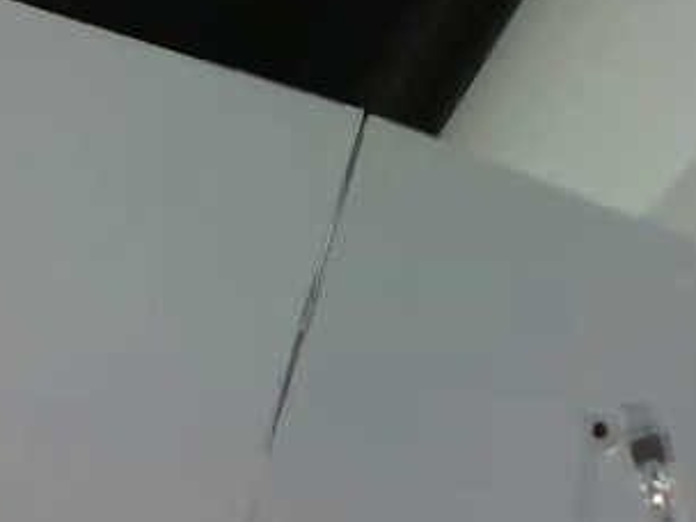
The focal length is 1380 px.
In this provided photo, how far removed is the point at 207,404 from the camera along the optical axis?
92.4 cm

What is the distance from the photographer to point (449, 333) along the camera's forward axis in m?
0.997

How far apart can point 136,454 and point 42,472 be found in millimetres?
59

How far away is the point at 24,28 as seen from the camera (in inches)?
40.13

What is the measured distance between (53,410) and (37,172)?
0.579 feet

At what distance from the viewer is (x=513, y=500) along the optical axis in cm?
95.3

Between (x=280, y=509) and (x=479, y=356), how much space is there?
18.8 cm

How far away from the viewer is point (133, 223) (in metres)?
0.970

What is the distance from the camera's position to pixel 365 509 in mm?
921

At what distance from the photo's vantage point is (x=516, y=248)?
104.1 centimetres

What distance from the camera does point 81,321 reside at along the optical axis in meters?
0.928

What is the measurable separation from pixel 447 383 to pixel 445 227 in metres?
0.123

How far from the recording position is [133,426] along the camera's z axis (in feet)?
2.967

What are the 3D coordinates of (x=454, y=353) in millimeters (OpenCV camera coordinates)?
(76, 66, 990)

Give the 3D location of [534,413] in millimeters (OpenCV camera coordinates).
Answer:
(132, 107, 986)

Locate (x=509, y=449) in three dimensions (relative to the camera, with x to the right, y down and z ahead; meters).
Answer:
(0.112, 0.130, 0.969)

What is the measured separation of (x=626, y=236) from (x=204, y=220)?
328 millimetres

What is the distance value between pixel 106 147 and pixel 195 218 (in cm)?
8.3
